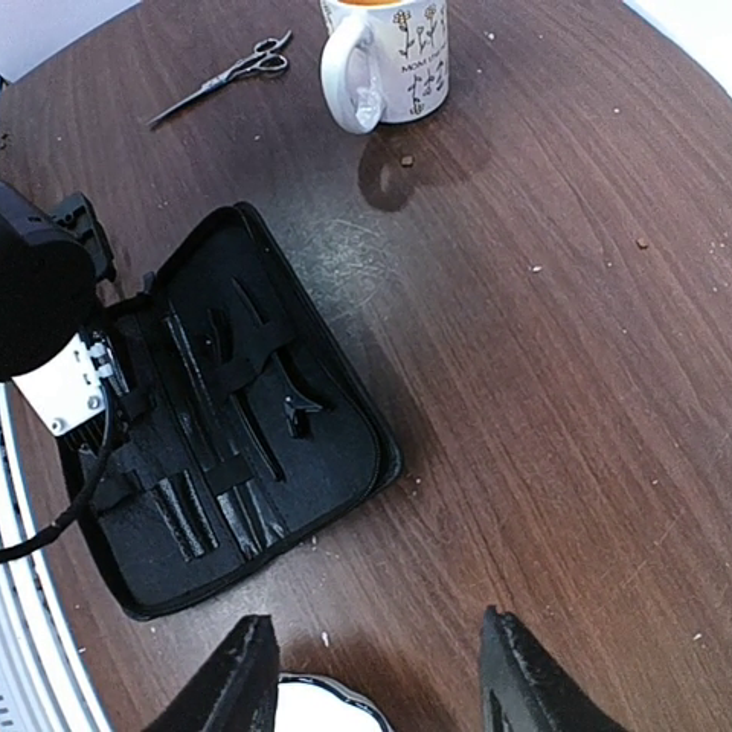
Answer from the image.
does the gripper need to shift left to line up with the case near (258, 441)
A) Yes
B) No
A
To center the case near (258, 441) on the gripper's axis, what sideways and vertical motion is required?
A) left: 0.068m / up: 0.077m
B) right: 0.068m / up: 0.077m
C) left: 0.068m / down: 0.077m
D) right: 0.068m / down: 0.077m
C
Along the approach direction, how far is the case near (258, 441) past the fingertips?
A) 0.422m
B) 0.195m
B
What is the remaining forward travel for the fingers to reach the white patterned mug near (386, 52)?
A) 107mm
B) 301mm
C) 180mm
B
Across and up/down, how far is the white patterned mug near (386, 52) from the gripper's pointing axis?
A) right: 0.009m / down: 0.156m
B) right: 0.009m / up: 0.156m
B
